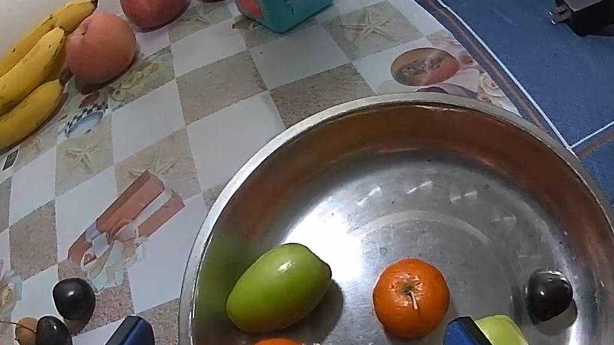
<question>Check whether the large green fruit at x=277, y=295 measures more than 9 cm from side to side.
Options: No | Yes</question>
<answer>No</answer>
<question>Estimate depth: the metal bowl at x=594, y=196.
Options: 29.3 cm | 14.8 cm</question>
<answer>14.8 cm</answer>
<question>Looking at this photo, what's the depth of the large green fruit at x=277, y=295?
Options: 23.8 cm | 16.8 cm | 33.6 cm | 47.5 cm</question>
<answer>16.8 cm</answer>
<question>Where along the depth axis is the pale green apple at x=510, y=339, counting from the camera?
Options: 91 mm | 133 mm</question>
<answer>133 mm</answer>
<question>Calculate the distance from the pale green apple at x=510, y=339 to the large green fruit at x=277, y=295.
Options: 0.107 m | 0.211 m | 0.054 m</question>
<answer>0.107 m</answer>
